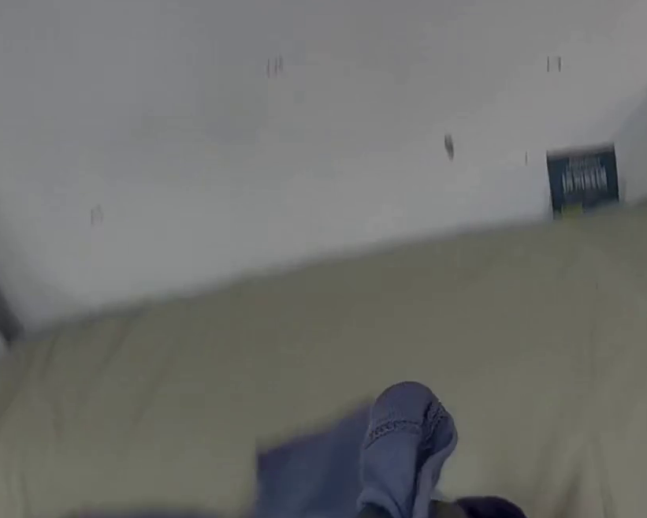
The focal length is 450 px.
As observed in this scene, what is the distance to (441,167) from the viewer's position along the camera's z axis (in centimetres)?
101.1

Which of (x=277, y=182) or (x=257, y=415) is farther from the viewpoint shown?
(x=277, y=182)

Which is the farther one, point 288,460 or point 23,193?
point 23,193

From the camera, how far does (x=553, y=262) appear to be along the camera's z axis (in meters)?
0.70

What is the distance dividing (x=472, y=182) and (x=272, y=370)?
2.128 feet

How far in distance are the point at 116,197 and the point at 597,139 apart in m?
1.26

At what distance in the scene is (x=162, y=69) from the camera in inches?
40.53

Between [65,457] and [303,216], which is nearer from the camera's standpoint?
[65,457]

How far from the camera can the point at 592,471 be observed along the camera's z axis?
32.9 centimetres

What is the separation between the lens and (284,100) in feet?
3.33

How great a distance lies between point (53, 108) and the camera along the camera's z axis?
111.9cm

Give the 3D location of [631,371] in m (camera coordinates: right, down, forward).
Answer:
(0.348, 0.122, 0.413)

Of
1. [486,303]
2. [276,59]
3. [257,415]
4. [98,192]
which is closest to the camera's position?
[257,415]

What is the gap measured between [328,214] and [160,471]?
73.0 centimetres

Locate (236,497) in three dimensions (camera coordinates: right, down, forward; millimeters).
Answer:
(-109, 264, 456)

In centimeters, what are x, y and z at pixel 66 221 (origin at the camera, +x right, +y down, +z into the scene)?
(-79.6, -13.5, 125.9)

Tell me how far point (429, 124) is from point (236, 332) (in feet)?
2.02

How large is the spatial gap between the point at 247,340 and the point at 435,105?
2.120ft

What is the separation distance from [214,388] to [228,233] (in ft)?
1.86

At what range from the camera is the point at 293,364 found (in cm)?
67.3

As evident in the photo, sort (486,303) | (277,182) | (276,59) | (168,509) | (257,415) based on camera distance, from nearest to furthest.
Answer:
(168,509) < (257,415) < (486,303) < (276,59) < (277,182)

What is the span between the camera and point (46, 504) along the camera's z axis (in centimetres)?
52.5

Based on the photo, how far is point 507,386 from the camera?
1.560ft
